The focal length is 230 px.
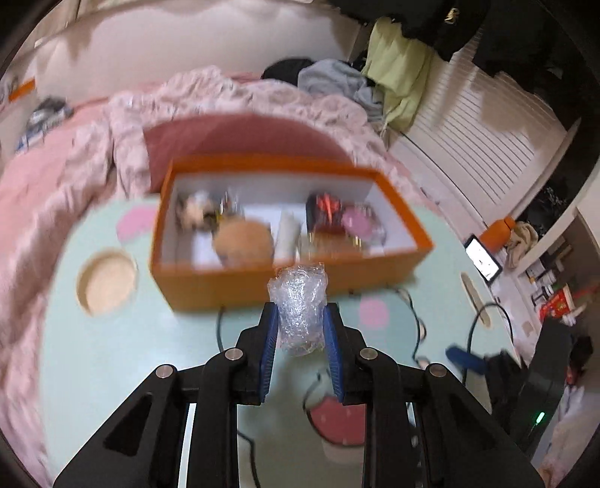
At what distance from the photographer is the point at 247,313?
0.188m

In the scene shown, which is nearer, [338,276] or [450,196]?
[338,276]

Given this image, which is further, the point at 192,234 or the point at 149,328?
the point at 192,234

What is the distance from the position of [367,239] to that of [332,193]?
0.069m

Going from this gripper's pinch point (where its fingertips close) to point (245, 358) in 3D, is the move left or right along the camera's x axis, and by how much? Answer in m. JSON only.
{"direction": "left", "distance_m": 0.018}

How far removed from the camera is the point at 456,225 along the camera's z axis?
670 mm

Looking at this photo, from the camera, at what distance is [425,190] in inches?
30.05

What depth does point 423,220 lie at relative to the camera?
342mm

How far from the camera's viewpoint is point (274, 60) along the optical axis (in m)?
0.892

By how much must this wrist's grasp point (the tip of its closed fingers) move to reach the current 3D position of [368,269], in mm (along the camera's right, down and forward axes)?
(58, -20, 54)

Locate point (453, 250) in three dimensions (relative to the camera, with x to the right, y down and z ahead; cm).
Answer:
(25.4, -0.1, 31.6)

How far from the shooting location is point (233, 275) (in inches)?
5.60

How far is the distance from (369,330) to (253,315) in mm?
107

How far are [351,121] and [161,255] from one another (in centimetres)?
85.1

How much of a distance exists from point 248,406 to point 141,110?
2.720 feet

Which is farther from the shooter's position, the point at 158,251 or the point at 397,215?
the point at 397,215

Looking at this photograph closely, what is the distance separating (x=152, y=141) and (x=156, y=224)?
291 millimetres

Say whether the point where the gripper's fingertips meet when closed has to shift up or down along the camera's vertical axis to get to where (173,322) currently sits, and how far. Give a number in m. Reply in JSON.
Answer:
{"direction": "down", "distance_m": 0.025}

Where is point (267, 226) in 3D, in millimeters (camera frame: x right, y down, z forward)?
(-29, -23, 210)

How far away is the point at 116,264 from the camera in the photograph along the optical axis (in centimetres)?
18.5

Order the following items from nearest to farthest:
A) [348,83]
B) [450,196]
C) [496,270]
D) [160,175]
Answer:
[160,175] → [496,270] → [450,196] → [348,83]

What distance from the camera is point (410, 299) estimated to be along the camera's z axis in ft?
0.768

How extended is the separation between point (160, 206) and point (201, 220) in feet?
0.179

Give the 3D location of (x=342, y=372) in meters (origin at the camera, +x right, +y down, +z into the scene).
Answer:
(0.015, 0.040, 0.069)

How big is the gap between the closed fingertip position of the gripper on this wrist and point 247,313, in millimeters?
74

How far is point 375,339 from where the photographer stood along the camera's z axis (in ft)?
0.644

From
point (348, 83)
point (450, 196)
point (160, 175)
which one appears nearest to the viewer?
point (160, 175)
